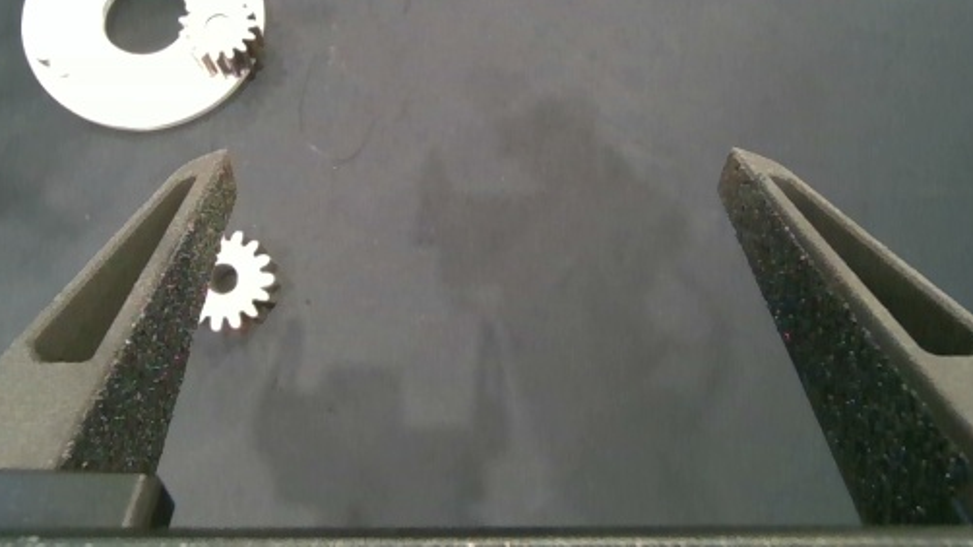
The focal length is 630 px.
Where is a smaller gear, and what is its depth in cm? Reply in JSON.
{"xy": [223, 33], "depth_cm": 34.8}
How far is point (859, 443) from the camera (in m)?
0.08
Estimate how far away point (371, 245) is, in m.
0.36
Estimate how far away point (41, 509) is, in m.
0.06
